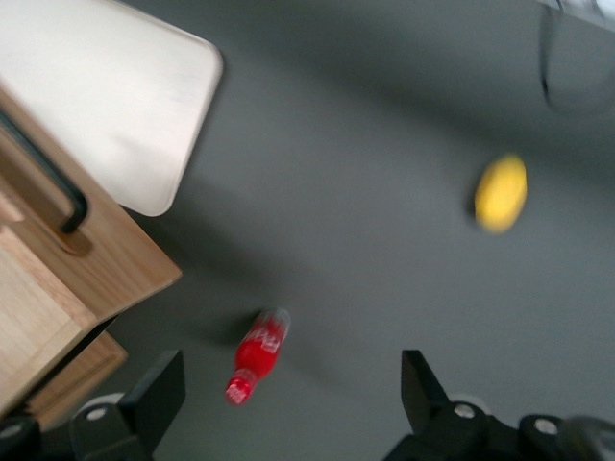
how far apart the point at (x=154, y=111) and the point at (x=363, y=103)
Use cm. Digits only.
30
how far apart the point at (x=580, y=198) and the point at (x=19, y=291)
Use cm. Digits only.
65
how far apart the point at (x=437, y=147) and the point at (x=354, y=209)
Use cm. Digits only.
15
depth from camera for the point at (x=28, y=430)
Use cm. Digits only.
9
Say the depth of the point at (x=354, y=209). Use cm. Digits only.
54
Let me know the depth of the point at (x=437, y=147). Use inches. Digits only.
20
